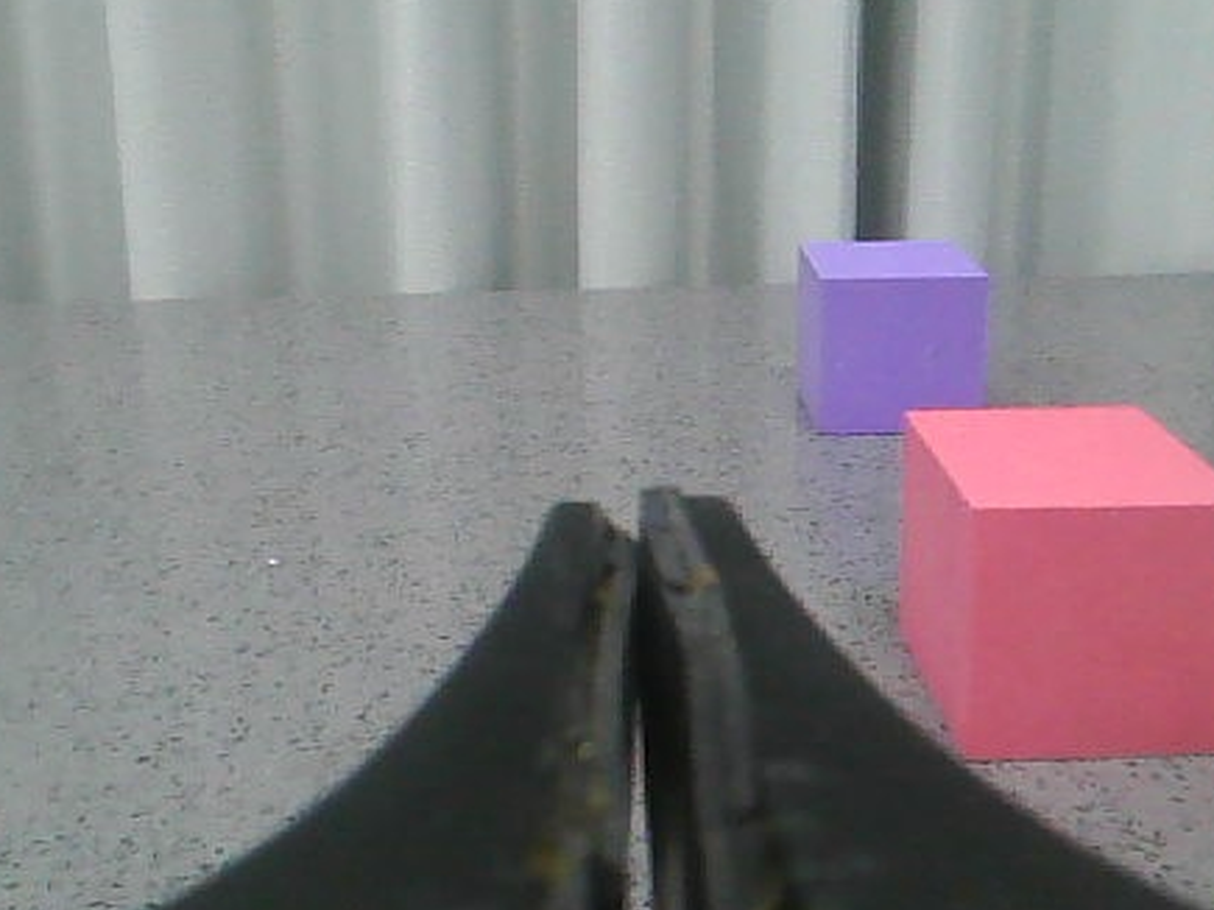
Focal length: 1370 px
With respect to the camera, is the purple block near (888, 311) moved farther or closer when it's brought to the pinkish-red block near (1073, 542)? closer
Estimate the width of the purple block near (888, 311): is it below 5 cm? no
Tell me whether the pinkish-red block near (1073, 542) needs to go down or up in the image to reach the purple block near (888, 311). up
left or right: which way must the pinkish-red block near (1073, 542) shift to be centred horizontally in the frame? left
